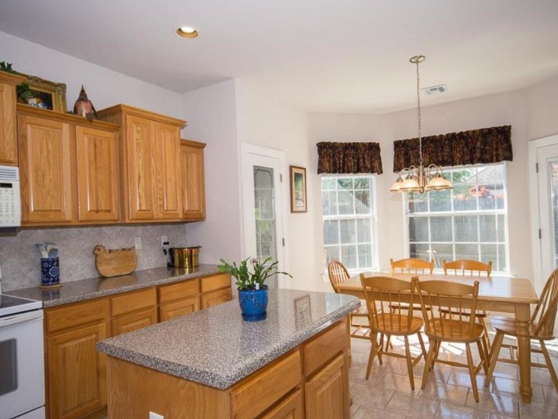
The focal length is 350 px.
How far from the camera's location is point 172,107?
3841mm

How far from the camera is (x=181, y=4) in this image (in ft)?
7.45

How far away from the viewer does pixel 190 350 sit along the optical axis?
132 centimetres

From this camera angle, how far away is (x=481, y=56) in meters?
3.21

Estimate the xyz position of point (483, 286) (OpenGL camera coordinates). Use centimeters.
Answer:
(170, -64, -293)

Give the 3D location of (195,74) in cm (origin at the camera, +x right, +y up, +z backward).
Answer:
(-81, 130, -339)

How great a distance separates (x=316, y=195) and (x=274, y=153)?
1056 mm

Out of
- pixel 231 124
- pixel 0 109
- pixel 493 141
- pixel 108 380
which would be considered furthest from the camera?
pixel 493 141

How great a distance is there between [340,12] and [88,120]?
2.02 meters

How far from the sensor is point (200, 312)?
1877 millimetres

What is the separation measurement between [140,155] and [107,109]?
1.50 feet

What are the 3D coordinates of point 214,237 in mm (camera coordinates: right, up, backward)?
(-669, -289, -3645)

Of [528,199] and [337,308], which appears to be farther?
[528,199]

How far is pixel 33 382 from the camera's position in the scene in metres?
2.02

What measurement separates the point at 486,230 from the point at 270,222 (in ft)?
8.97

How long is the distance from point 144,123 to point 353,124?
9.65ft

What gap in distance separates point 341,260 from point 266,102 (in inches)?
92.4

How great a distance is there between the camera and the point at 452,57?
3.20 metres

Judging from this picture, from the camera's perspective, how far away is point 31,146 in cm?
239

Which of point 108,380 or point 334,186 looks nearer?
point 108,380

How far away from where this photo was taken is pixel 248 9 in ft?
7.70

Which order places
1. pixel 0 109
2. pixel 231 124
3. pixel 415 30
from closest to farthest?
pixel 0 109, pixel 415 30, pixel 231 124

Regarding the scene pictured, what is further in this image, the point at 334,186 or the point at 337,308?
the point at 334,186
